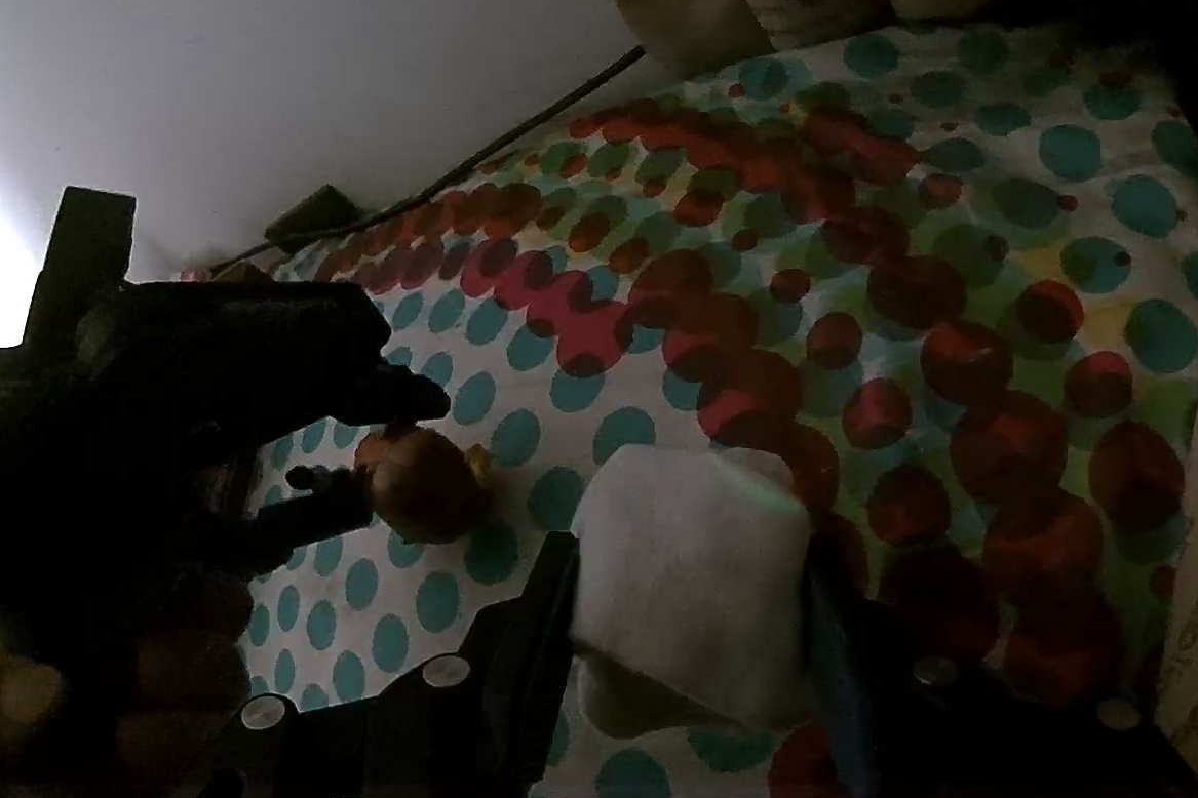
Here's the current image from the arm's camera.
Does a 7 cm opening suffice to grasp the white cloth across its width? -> yes
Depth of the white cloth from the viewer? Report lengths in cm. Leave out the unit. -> 10.1
